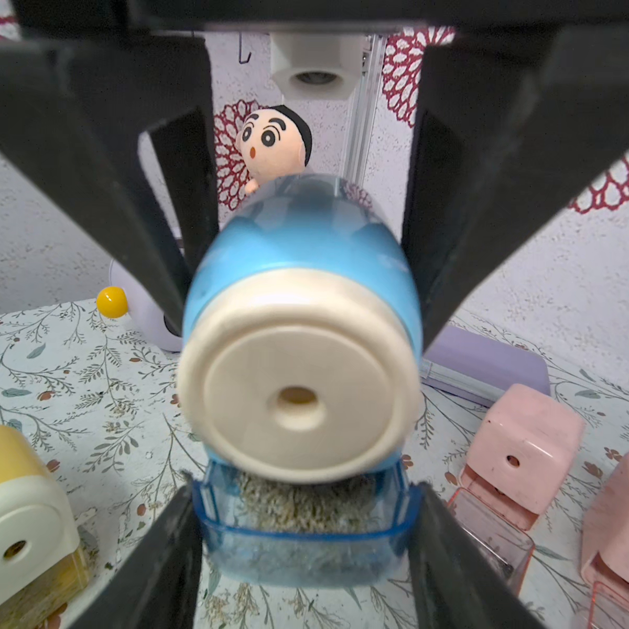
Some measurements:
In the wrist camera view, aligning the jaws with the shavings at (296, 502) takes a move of 0.3 cm to the left and 1.2 cm up.
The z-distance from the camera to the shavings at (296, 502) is 8.3 cm.
